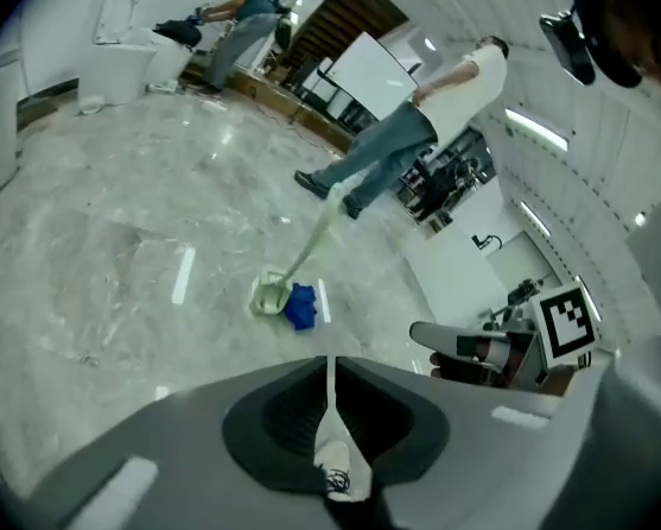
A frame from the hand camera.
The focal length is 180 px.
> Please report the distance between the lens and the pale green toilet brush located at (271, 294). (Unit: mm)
Looks like 486 mm.
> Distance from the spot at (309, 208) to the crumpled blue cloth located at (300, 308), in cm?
Close to 68.6 cm.
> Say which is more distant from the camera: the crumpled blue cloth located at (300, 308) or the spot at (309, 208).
It's the spot at (309, 208).
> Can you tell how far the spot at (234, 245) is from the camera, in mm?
Close to 580 mm.
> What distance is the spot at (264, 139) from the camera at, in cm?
Around 126.0 cm.
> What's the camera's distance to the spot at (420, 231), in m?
Maybe 3.079 m.
